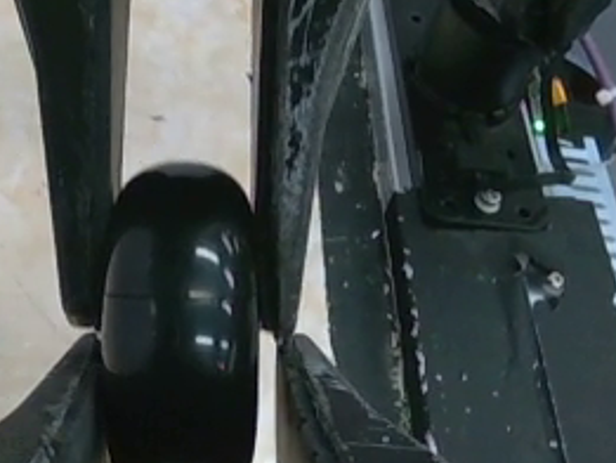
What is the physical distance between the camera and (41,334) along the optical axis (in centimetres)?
39.2

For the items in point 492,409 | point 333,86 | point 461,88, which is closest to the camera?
point 333,86

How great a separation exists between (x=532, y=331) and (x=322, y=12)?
375 mm

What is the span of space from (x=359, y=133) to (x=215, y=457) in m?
0.433

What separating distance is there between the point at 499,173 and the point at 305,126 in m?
0.409

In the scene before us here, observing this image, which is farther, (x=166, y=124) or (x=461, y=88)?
(x=461, y=88)

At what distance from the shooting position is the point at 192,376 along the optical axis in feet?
0.363

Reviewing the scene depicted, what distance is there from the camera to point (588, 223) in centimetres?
51.4

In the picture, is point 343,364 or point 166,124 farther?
point 166,124

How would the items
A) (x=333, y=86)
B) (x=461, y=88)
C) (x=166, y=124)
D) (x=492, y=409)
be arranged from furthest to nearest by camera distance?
1. (x=461, y=88)
2. (x=166, y=124)
3. (x=492, y=409)
4. (x=333, y=86)

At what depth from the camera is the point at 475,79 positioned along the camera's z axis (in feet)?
1.662

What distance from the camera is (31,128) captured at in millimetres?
455

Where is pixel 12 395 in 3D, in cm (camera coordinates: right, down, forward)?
(-12.3, 6.8, 37.2)

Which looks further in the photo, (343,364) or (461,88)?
(461,88)

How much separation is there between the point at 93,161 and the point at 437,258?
14.64 inches

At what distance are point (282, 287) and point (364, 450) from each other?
0.033m

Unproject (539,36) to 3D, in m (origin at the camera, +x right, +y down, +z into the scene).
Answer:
(0.108, -0.092, 0.455)

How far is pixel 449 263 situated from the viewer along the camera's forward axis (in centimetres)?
47.5

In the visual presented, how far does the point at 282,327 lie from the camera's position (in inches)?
5.07

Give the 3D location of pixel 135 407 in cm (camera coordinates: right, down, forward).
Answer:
(-2.1, 2.1, 11.1)

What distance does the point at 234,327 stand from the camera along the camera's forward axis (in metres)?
0.115

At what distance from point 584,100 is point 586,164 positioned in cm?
5.2

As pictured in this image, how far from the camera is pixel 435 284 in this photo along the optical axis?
0.465m
